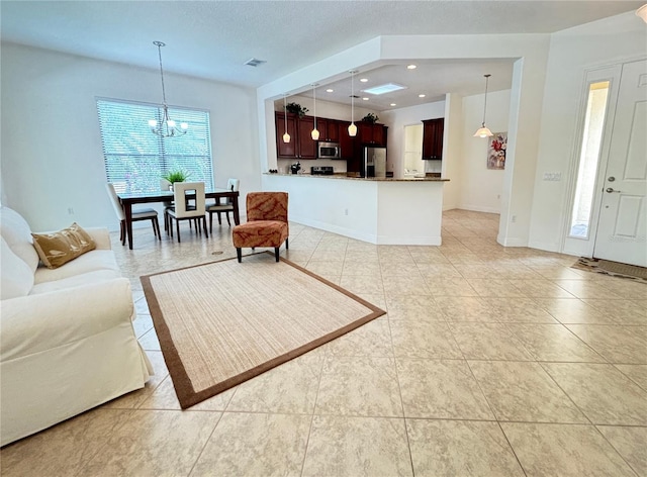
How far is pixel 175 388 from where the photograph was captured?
1672 mm

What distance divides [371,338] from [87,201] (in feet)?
18.7

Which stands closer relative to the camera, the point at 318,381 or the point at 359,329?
the point at 318,381

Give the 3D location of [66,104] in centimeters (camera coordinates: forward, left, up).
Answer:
(488, 426, 222)

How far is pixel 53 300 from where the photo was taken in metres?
1.35

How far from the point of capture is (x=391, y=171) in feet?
30.1

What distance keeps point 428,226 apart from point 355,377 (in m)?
3.31

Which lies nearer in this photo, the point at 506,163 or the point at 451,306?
the point at 451,306

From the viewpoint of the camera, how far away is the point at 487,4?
10.5 feet

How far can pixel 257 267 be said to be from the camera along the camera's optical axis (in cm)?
364

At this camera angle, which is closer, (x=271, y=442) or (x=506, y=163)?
(x=271, y=442)

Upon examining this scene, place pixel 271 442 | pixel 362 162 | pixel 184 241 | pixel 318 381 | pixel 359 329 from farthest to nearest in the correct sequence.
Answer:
pixel 362 162
pixel 184 241
pixel 359 329
pixel 318 381
pixel 271 442

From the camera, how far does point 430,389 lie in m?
1.65

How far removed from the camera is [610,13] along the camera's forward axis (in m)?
3.37

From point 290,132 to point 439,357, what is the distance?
6.52 meters

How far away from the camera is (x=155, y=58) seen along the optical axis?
193 inches

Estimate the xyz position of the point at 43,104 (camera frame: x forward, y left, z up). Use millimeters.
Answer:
(4707, 4463, 2139)

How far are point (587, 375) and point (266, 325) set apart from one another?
209 cm

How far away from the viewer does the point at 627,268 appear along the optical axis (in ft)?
11.4

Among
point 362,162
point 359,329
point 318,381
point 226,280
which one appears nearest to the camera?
point 318,381

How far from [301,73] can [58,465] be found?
5861 millimetres

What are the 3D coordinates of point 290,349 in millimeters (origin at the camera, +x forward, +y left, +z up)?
(2008, 224, -754)

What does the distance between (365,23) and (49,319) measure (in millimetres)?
4226
